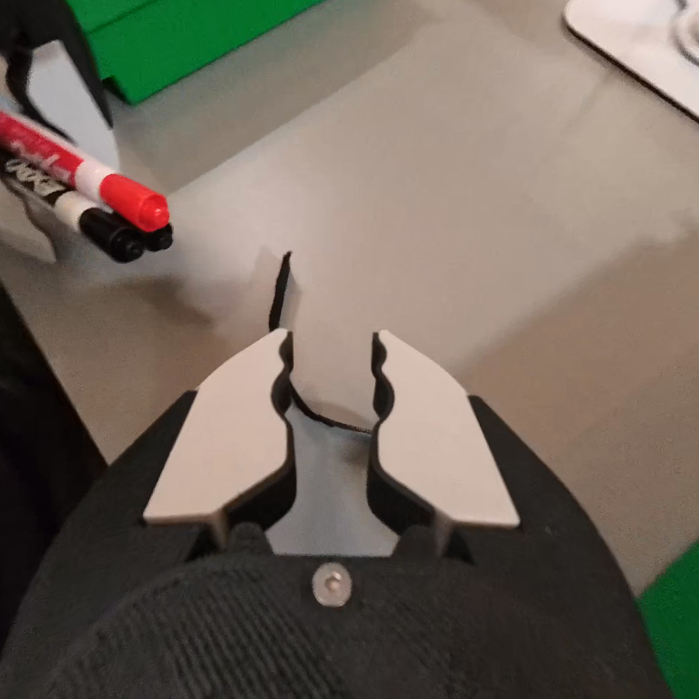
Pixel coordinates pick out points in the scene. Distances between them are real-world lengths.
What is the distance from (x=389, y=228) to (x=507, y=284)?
85 millimetres

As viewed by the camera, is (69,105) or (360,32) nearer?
(69,105)

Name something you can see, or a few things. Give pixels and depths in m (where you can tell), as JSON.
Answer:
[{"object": "grey table", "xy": [453, 213], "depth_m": 0.237}, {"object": "green box", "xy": [216, 19], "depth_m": 0.245}, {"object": "white board", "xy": [625, 40], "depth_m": 0.289}, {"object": "red marker", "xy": [65, 161], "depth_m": 0.145}, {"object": "thin black strand", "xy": [280, 290]}]

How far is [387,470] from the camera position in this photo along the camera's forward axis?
7.3 centimetres

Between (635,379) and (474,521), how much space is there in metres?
0.204

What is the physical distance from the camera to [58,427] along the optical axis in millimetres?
231

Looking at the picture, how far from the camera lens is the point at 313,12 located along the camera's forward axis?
0.292 m

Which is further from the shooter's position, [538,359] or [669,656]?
[538,359]

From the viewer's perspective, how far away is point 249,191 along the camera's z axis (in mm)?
235

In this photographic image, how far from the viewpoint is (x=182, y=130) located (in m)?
0.248

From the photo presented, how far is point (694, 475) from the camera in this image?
191mm

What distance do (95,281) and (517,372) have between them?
10.65 inches

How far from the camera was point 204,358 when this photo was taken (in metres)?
0.197

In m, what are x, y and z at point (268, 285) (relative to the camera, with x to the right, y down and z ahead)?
(-0.053, -0.041, 0.214)

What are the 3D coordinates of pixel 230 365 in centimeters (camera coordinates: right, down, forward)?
(-3.8, 0.5, 10.4)

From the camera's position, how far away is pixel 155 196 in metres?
0.147

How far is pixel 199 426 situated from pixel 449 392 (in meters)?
0.068

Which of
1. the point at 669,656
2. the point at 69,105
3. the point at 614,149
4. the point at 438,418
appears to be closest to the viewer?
the point at 438,418
